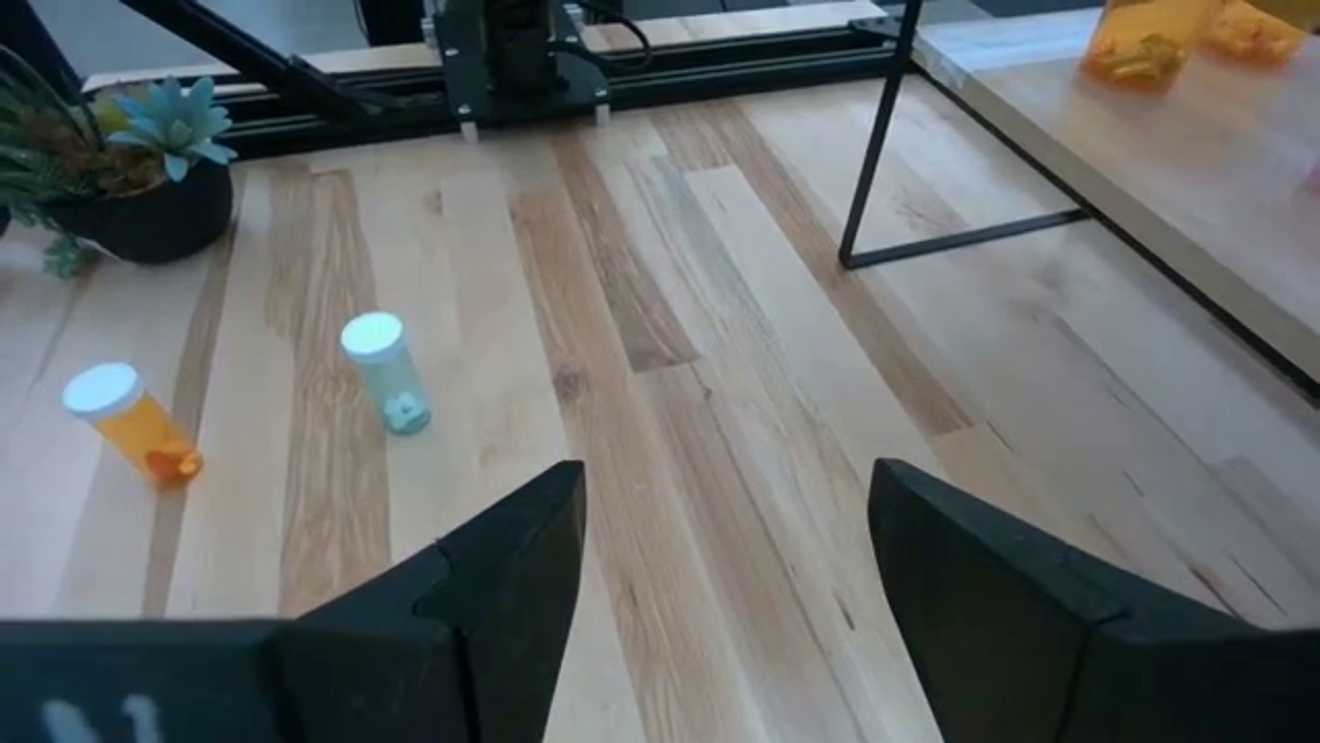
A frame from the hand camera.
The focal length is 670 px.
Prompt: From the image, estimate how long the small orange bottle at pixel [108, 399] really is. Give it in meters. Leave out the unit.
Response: 0.064

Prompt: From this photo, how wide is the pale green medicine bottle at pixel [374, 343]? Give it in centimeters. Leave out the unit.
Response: 2.2

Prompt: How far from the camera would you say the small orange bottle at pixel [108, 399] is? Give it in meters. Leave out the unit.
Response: 0.268

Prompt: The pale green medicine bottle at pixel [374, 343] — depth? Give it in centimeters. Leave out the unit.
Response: 29.2

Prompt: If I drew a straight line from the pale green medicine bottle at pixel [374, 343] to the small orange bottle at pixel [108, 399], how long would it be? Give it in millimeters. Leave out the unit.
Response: 104

